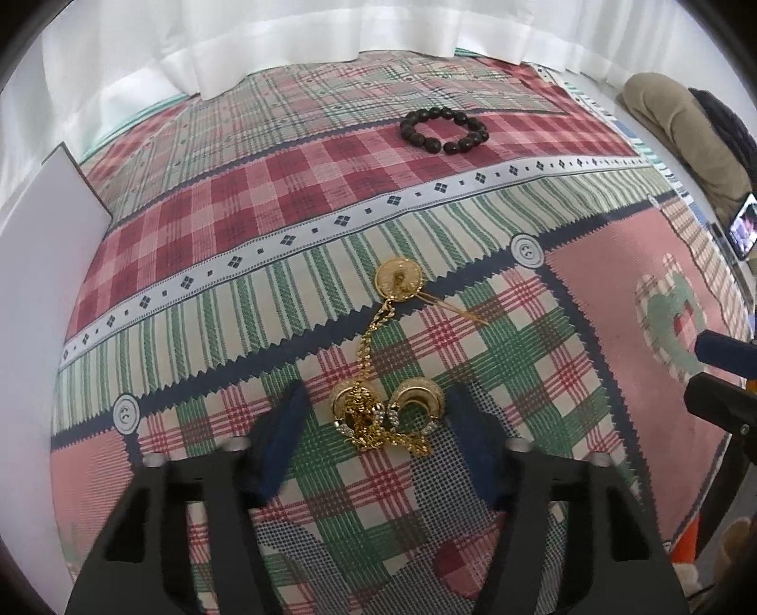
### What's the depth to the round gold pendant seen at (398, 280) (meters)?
Maybe 0.140 m.

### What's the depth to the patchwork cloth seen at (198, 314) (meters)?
Maybe 0.134 m.

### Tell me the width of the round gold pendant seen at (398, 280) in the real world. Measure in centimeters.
Around 2.3 cm, I'd say.

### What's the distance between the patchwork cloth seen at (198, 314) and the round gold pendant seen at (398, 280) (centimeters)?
It's about 10.6 cm.

